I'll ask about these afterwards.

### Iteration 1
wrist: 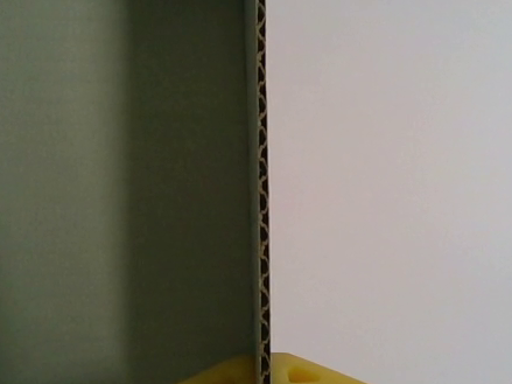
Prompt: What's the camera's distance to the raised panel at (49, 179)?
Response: About 10.0 cm.

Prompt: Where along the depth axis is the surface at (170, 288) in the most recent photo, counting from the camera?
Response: About 10.5 cm.


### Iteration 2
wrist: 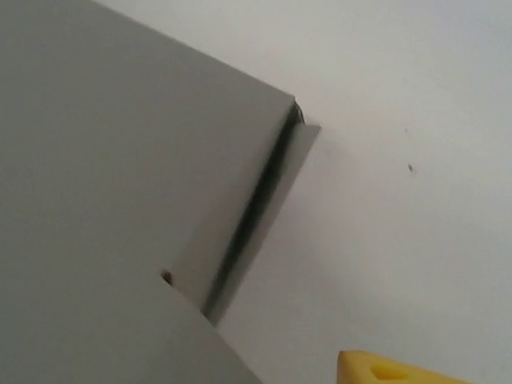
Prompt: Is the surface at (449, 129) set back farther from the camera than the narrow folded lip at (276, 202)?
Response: Yes.

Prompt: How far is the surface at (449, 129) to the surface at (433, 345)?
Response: About 10.4 cm.

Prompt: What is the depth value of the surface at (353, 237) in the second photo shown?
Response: About 18.1 cm.

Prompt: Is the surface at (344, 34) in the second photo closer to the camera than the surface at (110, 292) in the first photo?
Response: No.

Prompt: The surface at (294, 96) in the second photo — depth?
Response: About 20.9 cm.

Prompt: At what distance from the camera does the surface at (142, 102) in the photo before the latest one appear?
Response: About 10.5 cm.

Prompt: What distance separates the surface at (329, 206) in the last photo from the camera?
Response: About 18.5 cm.

